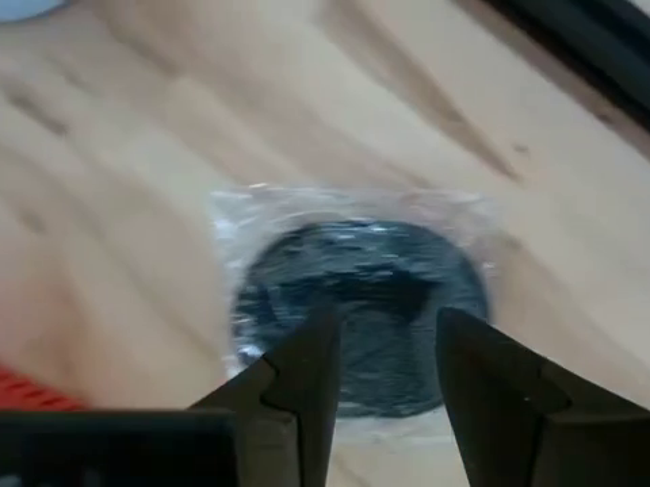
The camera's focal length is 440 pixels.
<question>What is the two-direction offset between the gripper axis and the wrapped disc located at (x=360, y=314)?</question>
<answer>left by 0.5 centimetres, down by 2.7 centimetres</answer>
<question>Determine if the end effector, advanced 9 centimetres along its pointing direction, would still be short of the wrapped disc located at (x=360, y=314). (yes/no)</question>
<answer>no</answer>
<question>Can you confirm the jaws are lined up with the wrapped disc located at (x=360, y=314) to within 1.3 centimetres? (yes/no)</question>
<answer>no</answer>
